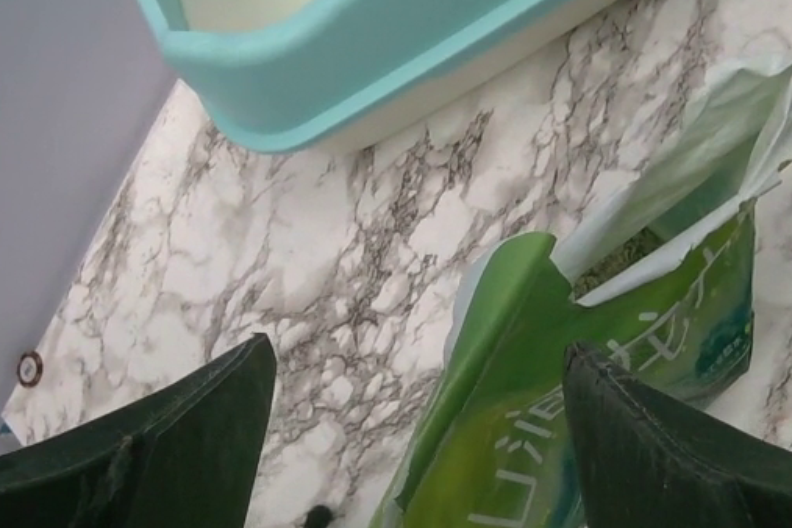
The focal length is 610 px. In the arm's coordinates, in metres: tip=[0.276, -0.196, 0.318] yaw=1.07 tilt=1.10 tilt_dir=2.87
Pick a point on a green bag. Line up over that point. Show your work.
Green bag: at (649, 281)
Where the gripper would land: (503, 362)
Gap right in the image ≈ 0.047 m
Gap up in the image ≈ 0.027 m
Image right, in the arm's axes = (cos(yaw), sin(yaw)) = (cos(1.07), sin(1.07)) = (0.480, 0.877)
Image up, in the arm's axes = (-sin(yaw), cos(yaw)) = (-0.877, 0.480)
Move = gap right × image right + gap up × image up = 0.047 × (0.480, 0.877) + 0.027 × (-0.877, 0.480) = (-0.001, 0.054) m
Goal = tip + move = (0.276, -0.196) + (-0.001, 0.054) = (0.275, -0.142) m
Length of the move = √((-0.001)² + 0.054²) = 0.054 m
Lined up already (within 0.02 m)? 0.054 ≥ 0.02, so no
